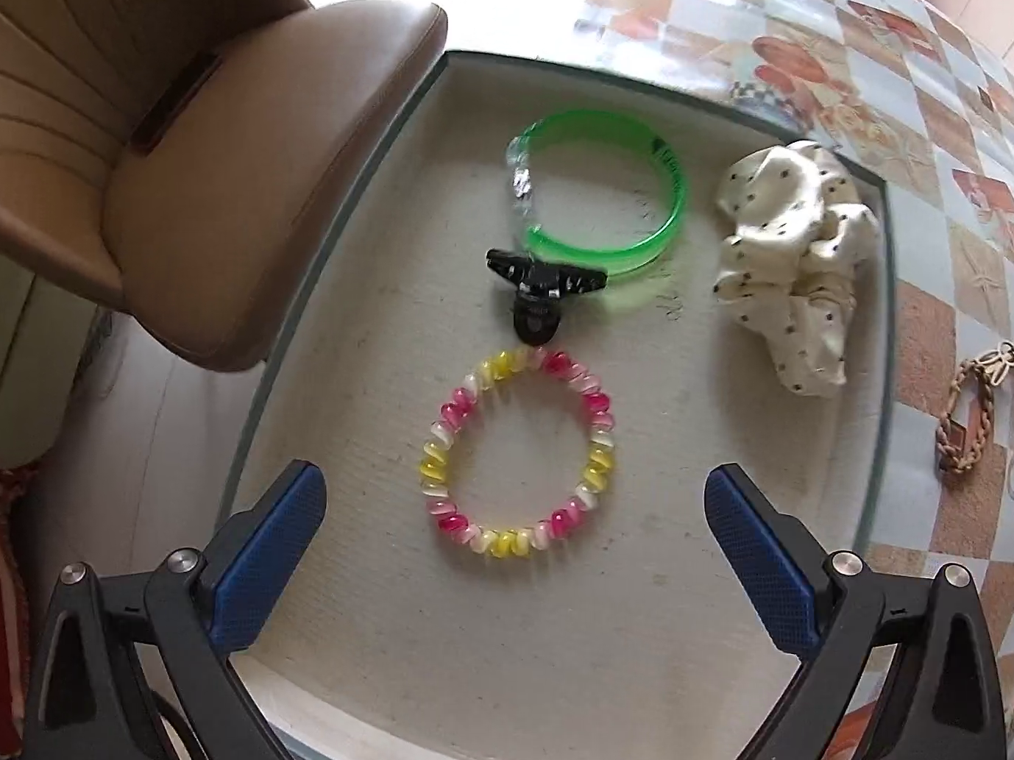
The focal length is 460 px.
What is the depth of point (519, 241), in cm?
17.7
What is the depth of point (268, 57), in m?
0.422
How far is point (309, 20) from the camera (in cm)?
43.8
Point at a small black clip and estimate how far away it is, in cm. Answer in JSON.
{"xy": [542, 285], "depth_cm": 15.4}
